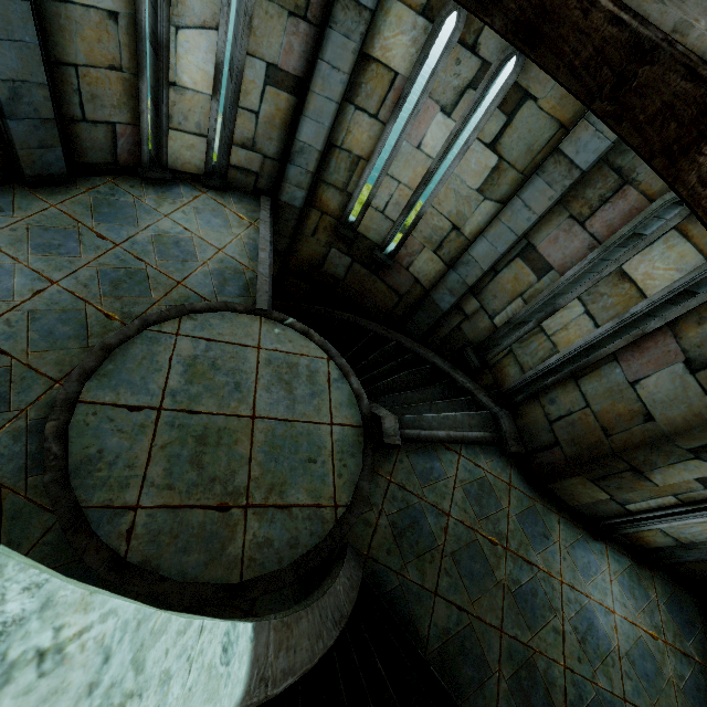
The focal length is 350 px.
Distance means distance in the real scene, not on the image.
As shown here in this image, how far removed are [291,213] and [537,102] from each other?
165 inches

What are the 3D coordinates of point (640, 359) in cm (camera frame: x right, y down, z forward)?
(350, 7, 431)

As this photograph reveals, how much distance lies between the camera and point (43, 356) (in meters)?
3.70

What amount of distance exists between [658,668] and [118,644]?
279 inches

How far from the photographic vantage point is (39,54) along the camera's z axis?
378 centimetres

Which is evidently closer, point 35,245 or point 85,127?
point 35,245

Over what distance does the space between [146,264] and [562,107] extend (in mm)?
5799

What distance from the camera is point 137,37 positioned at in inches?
165

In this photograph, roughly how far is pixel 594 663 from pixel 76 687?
608 centimetres

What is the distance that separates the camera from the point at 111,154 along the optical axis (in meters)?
5.12

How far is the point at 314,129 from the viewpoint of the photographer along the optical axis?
5504mm

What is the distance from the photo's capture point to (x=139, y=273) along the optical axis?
468 cm

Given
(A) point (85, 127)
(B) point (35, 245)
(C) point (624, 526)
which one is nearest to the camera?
(B) point (35, 245)

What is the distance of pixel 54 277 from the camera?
4.18 metres

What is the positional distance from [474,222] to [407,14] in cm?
283

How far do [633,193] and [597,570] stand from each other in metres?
5.23

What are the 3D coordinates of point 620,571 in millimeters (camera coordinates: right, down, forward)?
(4068, 3327, 5391)

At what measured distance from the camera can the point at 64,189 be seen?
489cm

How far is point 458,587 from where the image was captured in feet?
13.9

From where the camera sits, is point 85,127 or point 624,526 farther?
point 624,526

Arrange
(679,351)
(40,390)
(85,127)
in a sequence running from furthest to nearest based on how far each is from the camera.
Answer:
(85,127), (679,351), (40,390)

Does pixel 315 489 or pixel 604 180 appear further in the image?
pixel 604 180

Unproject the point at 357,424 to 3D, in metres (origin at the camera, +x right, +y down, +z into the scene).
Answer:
(0.05, 0.97, 4.84)
